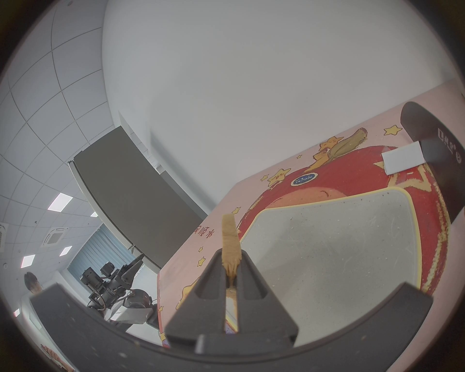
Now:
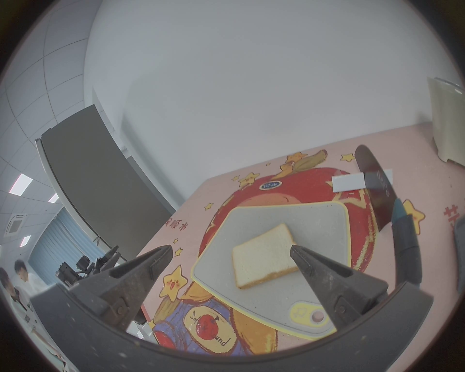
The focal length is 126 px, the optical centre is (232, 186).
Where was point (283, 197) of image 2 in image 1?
[321, 191]
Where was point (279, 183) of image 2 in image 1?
[314, 175]
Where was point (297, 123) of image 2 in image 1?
[324, 103]
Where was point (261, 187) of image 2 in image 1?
[292, 183]
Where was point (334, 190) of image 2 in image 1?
[387, 173]
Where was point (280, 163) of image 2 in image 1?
[313, 153]
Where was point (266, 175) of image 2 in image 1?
[298, 168]
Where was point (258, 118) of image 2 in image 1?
[279, 106]
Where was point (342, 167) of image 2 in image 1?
[389, 143]
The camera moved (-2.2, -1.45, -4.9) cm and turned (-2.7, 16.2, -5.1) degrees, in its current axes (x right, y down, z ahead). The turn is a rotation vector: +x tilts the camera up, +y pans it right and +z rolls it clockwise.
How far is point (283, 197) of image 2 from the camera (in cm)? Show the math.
In image 1: (321, 191)
Lens distortion: too large to triangulate
Estimated depth ~ 26.5 cm
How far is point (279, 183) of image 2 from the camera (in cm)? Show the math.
In image 1: (314, 175)
Lens distortion: too large to triangulate
Estimated depth ~ 31.7 cm
